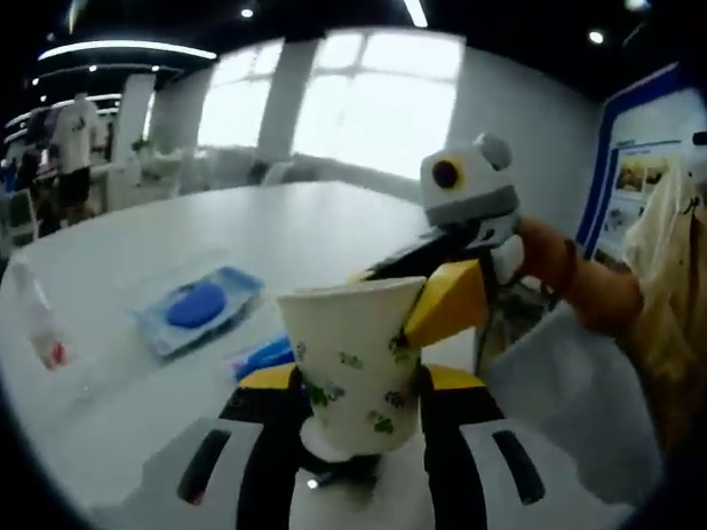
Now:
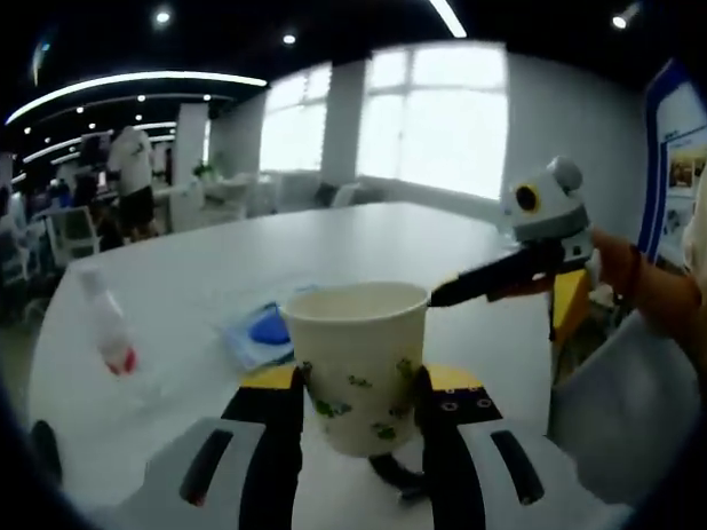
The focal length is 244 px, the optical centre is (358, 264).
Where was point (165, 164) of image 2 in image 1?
[106, 139]
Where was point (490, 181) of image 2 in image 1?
hidden
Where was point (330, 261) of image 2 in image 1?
[250, 241]
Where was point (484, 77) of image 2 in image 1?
[437, 67]
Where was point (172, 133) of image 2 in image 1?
[116, 105]
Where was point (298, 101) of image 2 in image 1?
[244, 76]
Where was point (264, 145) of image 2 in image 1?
[204, 120]
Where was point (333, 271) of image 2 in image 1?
[252, 252]
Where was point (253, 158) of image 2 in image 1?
[192, 133]
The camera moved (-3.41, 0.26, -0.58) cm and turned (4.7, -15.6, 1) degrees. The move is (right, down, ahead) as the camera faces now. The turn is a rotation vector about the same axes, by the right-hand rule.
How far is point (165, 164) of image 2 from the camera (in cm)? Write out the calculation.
Same point in image 1: (106, 139)
Lens distortion: too large to triangulate
Depth by eye: about 392.1 cm
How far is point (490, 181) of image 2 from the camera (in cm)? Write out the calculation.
Same point in image 1: hidden, so can't triangulate
Depth by eye: about 196.7 cm
